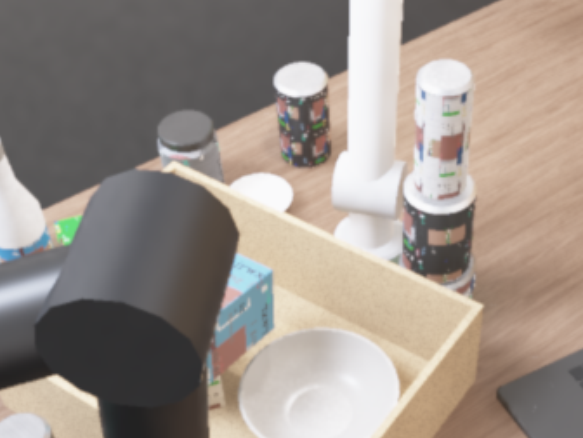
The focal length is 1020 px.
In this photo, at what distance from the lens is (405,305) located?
3.461 feet

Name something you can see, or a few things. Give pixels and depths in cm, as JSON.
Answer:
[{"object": "bowl", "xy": [318, 393], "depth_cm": 106.4}, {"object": "can", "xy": [302, 115], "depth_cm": 127.4}]

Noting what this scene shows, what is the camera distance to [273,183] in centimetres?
129.7

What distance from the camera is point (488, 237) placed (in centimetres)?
122.6

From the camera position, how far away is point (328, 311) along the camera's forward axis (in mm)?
1152

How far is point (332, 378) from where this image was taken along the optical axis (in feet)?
3.53

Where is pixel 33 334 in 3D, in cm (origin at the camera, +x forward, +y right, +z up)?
(45.0, -11.1, -5.0)

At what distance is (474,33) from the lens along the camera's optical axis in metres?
1.54

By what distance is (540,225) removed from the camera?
4.052ft

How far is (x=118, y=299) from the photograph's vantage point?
41.7cm
